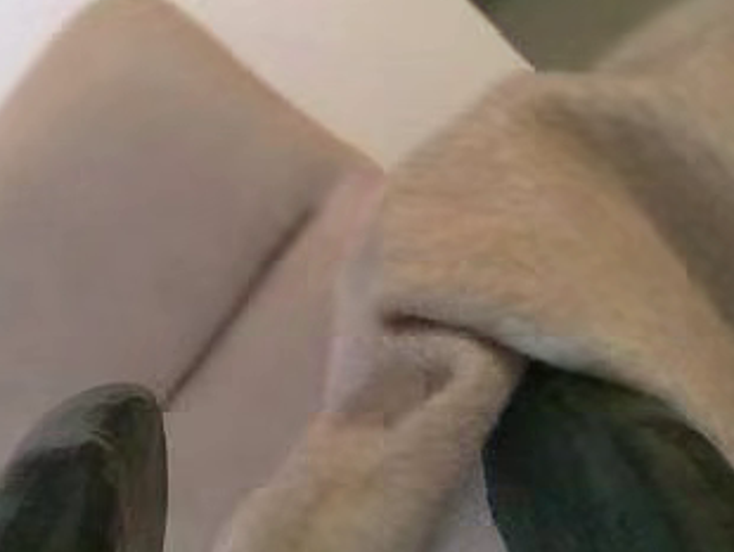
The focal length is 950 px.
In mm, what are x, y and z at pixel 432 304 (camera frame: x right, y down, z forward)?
(6, 3, 92)

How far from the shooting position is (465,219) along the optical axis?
9.8 cm

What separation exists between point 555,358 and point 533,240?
1.3 cm

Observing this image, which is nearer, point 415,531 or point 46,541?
point 46,541

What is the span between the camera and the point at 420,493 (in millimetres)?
90

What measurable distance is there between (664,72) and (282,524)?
0.208 feet

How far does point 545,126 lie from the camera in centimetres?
10.7

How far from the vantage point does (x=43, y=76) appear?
2.164 ft

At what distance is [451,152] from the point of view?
0.107 m

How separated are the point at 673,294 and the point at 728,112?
2.2 cm

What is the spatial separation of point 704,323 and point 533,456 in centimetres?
2.5

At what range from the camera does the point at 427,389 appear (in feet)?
0.302

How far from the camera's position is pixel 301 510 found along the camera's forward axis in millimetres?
93

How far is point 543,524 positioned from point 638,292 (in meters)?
0.024

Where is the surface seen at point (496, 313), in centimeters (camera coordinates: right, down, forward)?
(1.1, 0.4, 9.0)

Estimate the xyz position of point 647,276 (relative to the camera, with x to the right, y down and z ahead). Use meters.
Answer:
(0.026, 0.000, 0.097)

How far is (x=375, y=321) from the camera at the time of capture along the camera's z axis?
9.5 cm

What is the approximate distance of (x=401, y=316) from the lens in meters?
0.094
